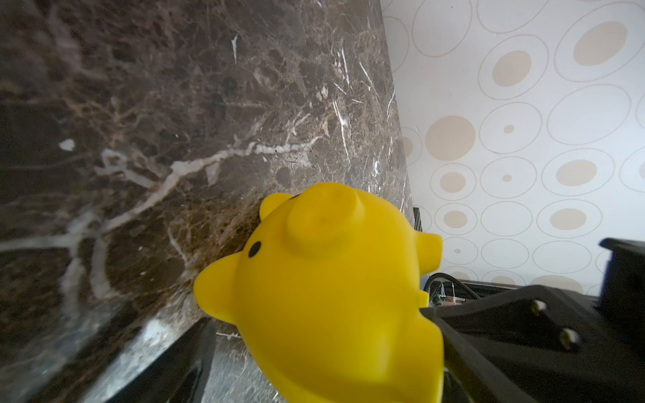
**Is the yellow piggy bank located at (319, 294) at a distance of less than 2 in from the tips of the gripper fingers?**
yep

